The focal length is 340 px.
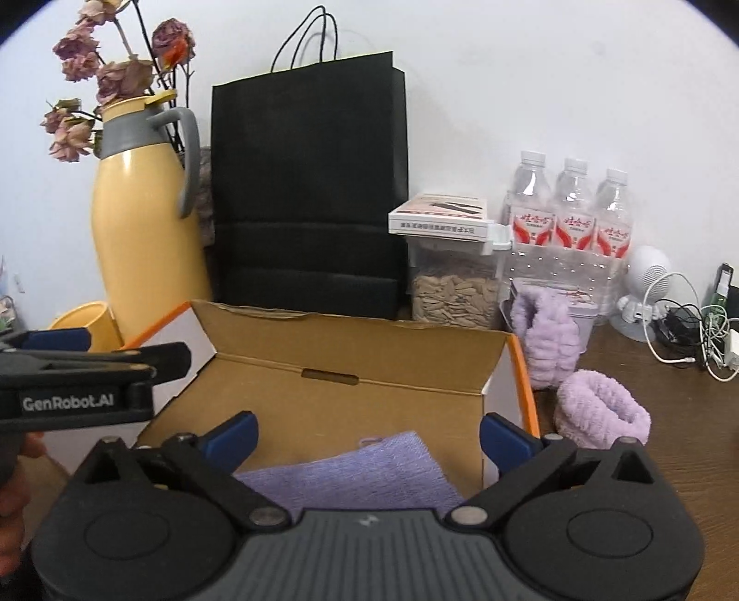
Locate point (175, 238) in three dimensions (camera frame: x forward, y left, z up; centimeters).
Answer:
(32.7, 21.6, 10.5)

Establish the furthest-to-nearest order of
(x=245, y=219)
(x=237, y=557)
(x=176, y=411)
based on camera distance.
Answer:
1. (x=245, y=219)
2. (x=176, y=411)
3. (x=237, y=557)

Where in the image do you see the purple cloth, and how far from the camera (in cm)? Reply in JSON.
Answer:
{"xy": [351, 472], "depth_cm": 22.5}

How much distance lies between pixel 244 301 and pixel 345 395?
0.802ft

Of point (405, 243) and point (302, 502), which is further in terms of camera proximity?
point (405, 243)

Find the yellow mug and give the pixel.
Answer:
(83, 319)

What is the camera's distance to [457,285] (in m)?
0.37

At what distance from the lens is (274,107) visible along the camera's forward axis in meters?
0.34

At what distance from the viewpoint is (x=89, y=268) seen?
0.69m

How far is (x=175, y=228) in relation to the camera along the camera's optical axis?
0.32 meters

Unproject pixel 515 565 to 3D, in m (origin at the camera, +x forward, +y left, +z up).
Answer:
(0.042, -0.023, -0.036)

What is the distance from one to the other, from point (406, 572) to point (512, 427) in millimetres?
84

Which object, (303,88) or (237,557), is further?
(303,88)

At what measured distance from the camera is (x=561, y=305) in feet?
0.96

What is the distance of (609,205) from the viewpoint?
0.36 metres

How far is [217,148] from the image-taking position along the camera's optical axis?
1.232 ft

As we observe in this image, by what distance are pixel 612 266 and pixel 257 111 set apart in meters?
0.51

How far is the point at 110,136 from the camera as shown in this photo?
0.827 ft

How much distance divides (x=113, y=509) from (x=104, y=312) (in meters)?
0.38
